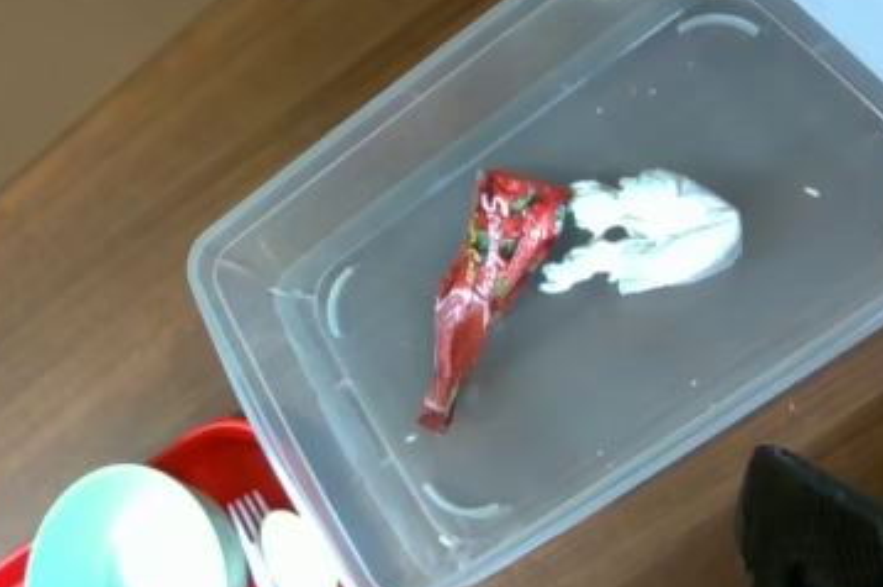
Input: Which vertical rule-of-thirds line is the white tissue nearer to: left or right?
Output: Right
Input: Taking x as the pixel column, increasing rightward, which object would argmax over x return: the white tissue or the red wrapper?
Output: The white tissue
Input: If the robot shifts sideways to the camera's left, does it go toward or away from the bowl at (139, 561)?
Output: Toward
